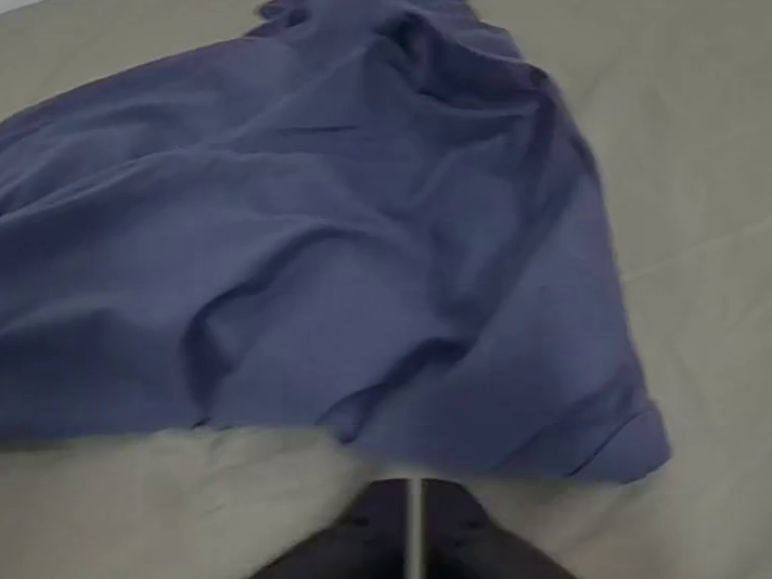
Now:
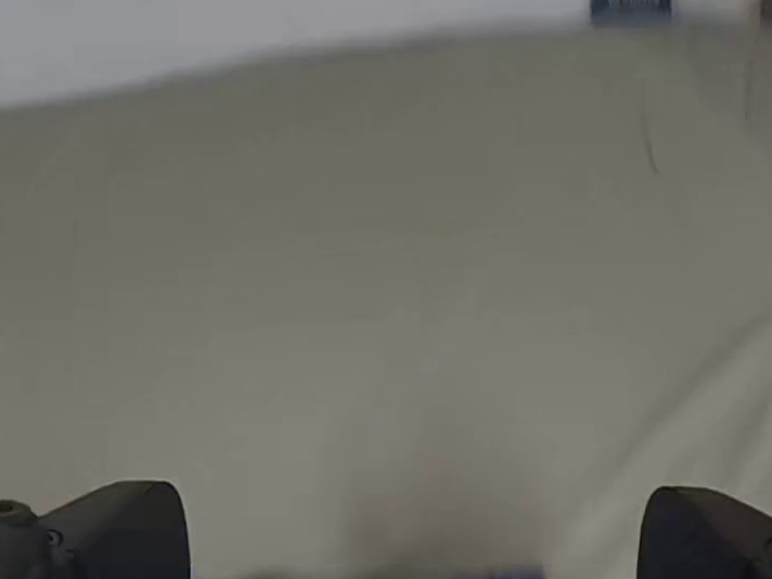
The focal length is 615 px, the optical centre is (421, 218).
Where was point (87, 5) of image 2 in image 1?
out of view
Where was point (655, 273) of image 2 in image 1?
out of view
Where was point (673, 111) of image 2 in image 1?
out of view
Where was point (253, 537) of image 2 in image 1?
[201, 569]
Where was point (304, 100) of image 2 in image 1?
out of view
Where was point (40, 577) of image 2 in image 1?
on the gripper
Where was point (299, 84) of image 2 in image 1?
out of view
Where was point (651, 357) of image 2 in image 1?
out of view
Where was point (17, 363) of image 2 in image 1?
out of view
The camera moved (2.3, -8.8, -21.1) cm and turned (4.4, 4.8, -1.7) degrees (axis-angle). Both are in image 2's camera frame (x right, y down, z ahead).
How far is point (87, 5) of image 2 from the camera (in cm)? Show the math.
Same point in image 1: out of view, so can't triangulate
Estimated depth ≈ 104.3 cm
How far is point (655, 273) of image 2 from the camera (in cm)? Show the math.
Same point in image 1: out of view, so can't triangulate
Estimated depth ≈ 56.3 cm
